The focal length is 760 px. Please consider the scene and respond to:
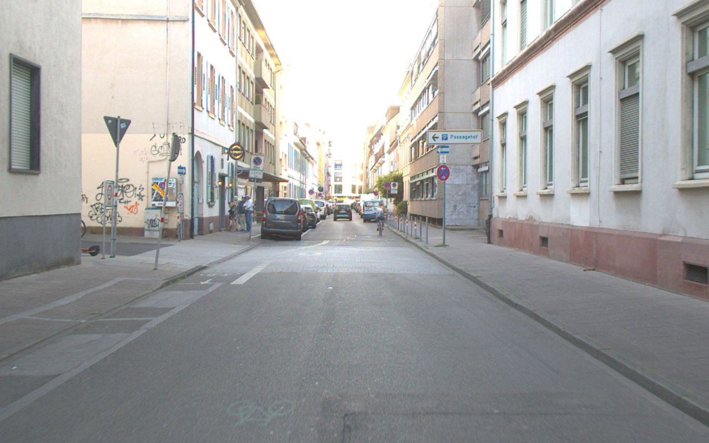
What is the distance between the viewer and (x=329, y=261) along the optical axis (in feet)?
67.3

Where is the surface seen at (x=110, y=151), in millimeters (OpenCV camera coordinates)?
(-9326, -2569, 29518)

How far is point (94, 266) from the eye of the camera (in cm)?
1726

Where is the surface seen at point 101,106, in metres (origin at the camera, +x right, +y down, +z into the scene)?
(-9.62, -4.19, 29.41)

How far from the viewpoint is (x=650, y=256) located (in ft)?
44.0

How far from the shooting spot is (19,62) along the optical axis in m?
14.4

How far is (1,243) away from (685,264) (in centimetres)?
1167

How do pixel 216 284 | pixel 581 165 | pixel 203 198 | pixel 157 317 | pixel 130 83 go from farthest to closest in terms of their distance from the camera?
pixel 203 198
pixel 130 83
pixel 581 165
pixel 216 284
pixel 157 317

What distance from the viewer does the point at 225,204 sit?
37886 millimetres

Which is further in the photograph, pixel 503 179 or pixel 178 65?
pixel 178 65

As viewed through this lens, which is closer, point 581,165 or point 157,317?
point 157,317

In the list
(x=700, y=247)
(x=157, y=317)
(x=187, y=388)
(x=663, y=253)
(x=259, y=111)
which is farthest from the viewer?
(x=259, y=111)

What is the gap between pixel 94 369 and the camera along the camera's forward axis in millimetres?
7313

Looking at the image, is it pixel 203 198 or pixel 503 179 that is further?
pixel 203 198

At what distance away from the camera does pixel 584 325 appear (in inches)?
377

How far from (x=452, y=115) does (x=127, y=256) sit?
1129 inches

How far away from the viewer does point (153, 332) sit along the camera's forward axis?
947cm

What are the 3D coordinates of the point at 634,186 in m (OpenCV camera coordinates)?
(5.20, -0.61, 14.03)

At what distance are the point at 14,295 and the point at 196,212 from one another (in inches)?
781

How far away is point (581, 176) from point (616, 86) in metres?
3.29

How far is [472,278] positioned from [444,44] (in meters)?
31.8

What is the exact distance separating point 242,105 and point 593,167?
3005cm

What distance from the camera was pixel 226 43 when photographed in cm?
3735
